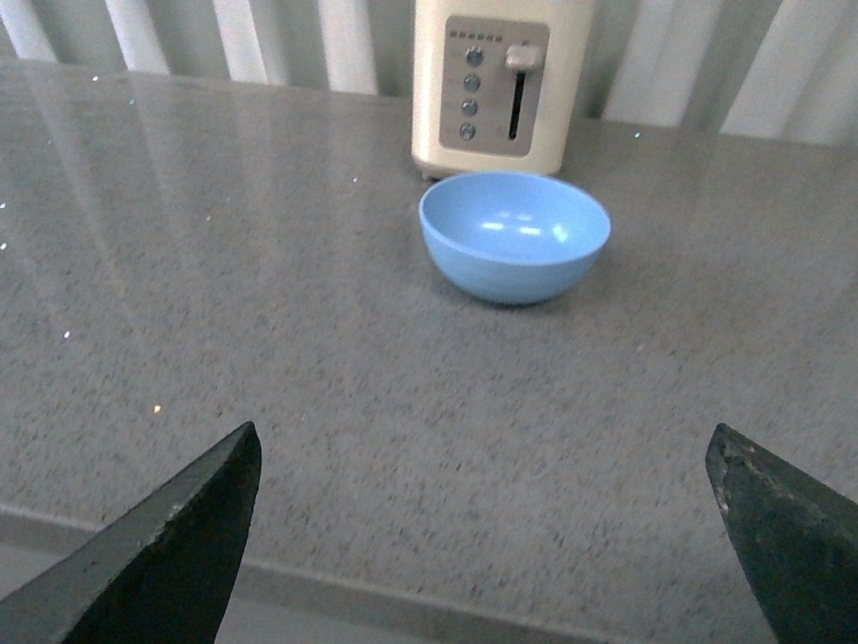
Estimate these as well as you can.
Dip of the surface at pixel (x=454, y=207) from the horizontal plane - 68 deg
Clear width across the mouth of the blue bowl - 12.9 centimeters
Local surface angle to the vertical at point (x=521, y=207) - 20 deg
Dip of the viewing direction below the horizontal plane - 38 deg
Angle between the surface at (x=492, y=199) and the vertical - 19 deg
